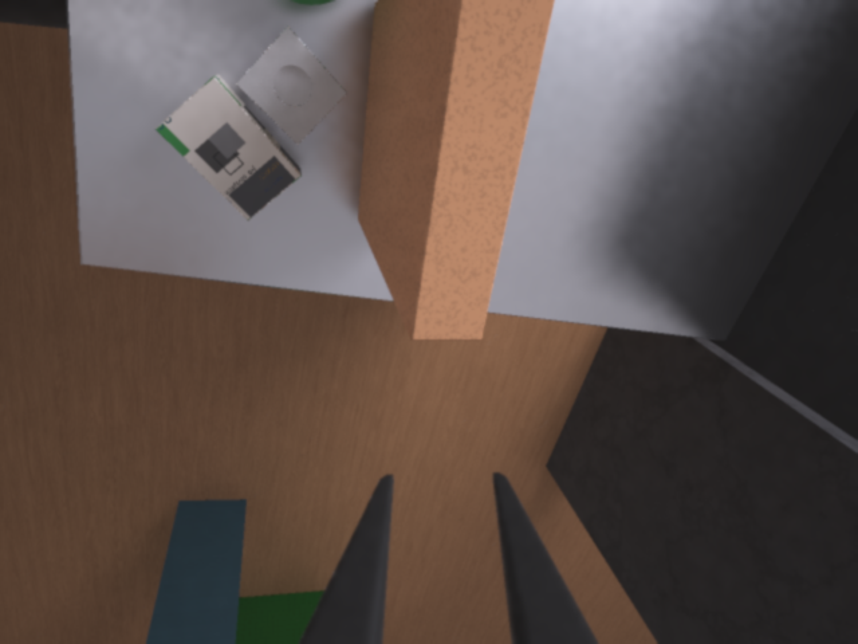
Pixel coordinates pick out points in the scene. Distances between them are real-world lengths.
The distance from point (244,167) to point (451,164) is 8.7 inches.
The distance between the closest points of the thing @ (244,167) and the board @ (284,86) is 0.2 inches.
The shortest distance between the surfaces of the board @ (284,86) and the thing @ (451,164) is 0.7 inches.
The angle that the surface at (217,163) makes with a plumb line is 90°.
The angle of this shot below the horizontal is 58°.
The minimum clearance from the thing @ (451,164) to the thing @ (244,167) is 2.0 inches.
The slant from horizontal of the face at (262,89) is 0°.
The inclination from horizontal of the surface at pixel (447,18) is 90°.
